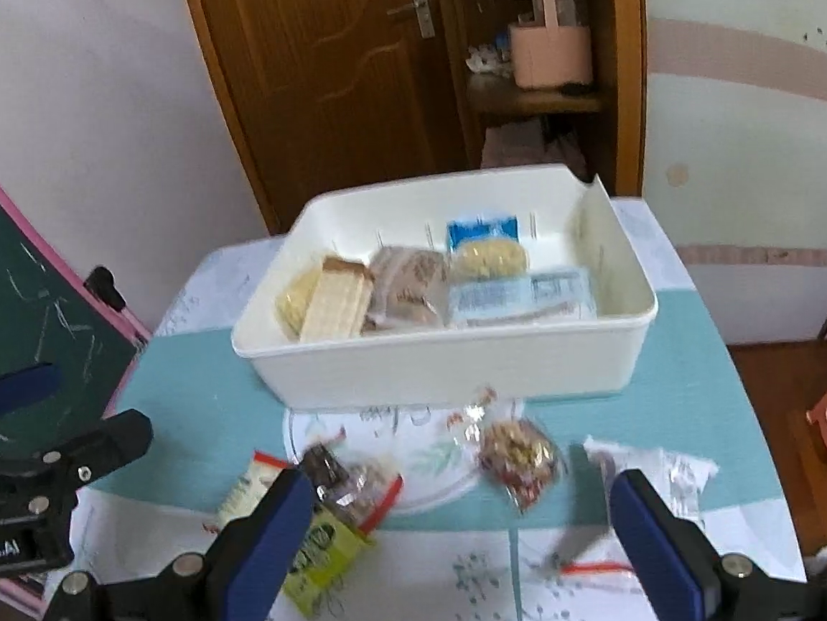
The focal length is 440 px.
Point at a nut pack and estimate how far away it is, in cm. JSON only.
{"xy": [521, 460], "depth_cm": 27.3}
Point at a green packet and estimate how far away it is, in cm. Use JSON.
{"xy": [324, 553], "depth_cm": 25.3}
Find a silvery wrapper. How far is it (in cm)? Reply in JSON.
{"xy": [678, 482], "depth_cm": 21.4}
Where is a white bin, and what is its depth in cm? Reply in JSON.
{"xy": [446, 363], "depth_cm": 29.8}
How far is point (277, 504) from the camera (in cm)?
9.5
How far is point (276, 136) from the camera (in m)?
1.374
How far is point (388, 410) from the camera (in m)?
0.349
